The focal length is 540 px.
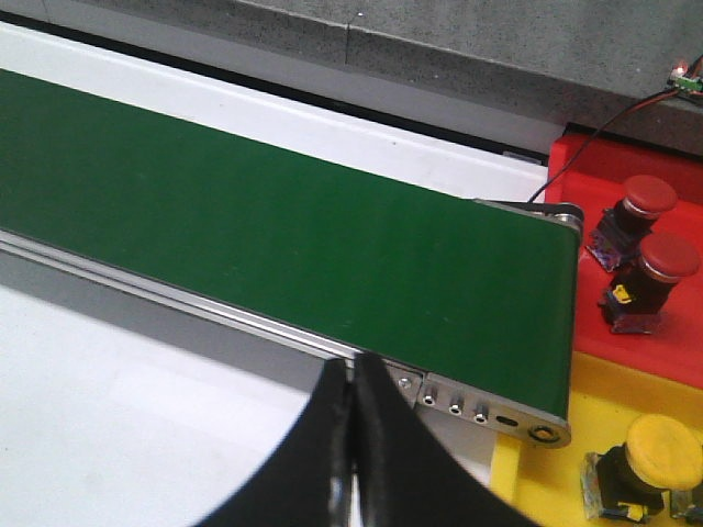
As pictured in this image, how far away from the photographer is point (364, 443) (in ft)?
0.28

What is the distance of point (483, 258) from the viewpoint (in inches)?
14.07

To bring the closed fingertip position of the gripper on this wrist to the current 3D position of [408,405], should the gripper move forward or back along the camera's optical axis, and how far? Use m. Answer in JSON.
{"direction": "back", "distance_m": 0.027}

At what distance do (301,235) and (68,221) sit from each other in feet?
0.49

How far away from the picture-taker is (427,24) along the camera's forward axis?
20.54 inches

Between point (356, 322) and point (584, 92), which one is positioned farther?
point (584, 92)

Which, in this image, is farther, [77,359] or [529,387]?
[77,359]

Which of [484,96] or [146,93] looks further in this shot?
[146,93]

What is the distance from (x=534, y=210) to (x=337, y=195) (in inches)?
5.71

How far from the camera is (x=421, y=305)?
32.9 cm

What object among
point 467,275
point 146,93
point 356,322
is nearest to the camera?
point 356,322

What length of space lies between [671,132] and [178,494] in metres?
0.47

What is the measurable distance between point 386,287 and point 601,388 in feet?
0.55

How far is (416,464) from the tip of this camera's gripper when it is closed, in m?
0.04

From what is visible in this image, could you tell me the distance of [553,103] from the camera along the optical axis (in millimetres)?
491

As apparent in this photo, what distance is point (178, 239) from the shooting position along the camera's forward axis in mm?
348

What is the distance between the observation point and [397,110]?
0.56 m

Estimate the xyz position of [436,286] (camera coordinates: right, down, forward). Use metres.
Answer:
(0.056, 0.022, 0.340)

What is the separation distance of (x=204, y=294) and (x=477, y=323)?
16.3 centimetres

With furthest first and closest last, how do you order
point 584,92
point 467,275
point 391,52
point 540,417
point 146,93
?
point 146,93 → point 391,52 → point 584,92 → point 467,275 → point 540,417

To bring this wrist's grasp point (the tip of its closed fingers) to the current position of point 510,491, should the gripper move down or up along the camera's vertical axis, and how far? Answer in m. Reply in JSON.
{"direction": "down", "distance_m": 0.100}

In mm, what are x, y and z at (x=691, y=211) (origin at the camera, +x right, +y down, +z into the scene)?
(321, -37, 510)

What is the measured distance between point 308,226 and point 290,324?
0.08 metres

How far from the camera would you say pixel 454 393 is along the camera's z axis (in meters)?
0.29

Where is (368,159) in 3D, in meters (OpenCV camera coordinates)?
(0.020, -0.089, 0.529)

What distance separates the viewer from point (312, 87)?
0.58m

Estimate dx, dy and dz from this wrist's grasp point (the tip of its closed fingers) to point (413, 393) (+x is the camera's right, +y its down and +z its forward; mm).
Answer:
(34, 49, 190)
